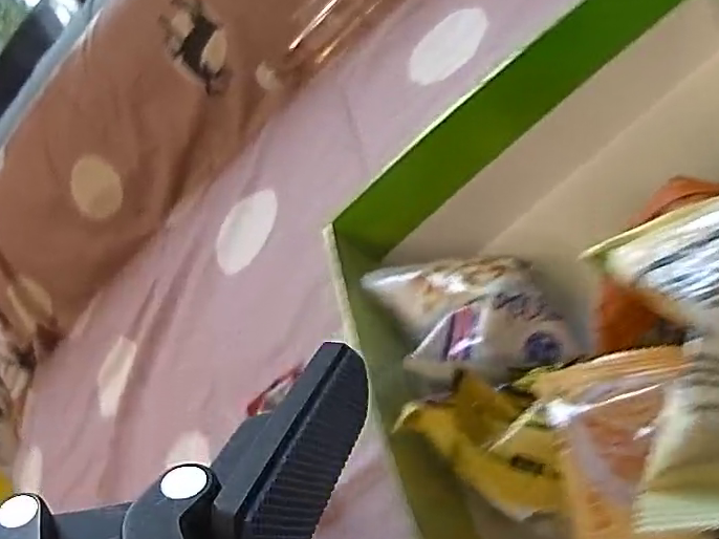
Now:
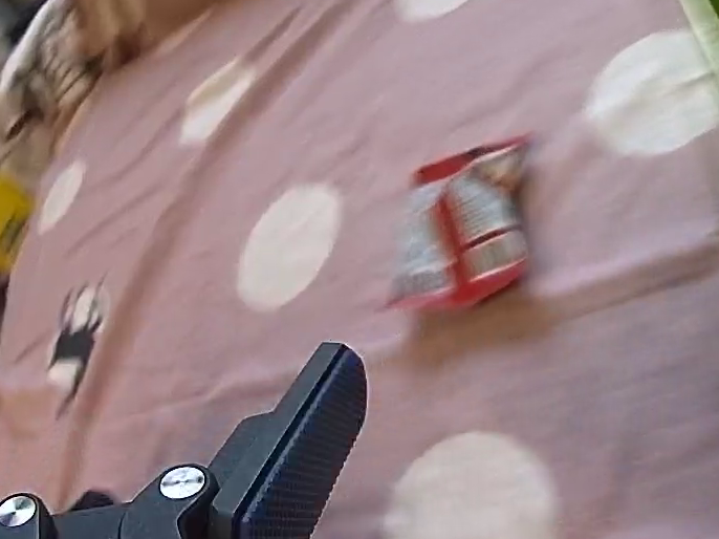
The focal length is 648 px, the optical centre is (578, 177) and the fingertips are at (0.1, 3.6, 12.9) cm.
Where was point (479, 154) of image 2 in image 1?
[281, 383]
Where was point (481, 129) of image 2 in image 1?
[281, 361]
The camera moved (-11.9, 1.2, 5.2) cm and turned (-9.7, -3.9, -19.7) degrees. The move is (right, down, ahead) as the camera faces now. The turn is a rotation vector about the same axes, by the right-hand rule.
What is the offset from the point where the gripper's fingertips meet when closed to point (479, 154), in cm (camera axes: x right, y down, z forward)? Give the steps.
In image 1: (281, 383)
Lens distortion: too large to triangulate
Depth by eye ≈ 28.6 cm
Right of the camera = (x - centre x) * depth / focal length = (479 - 578) * 28.6 / 648 = -4.4 cm
Down from the camera = (y - centre y) * depth / focal length = (154 - 177) * 28.6 / 648 = -1.0 cm
From the fingertips = (right, down, depth) - fingertips = (-4.4, -1.0, 28.6) - (0.1, 3.6, 12.9) = (-4.5, -4.6, 15.7) cm
Between the fingers? no
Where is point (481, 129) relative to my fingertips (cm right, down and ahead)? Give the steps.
In image 1: (281, 361)
Lens distortion: too large to triangulate
Depth by eye ≈ 30.7 cm
Right of the camera = (x - centre x) * depth / focal length = (481 - 578) * 30.7 / 648 = -4.6 cm
Down from the camera = (y - centre y) * depth / focal length = (129 - 177) * 30.7 / 648 = -2.3 cm
From the fingertips = (right, down, depth) - fingertips = (-4.6, -2.3, 30.7) - (0.1, 3.6, 12.9) = (-4.7, -5.9, 17.8) cm
Between the fingers? no
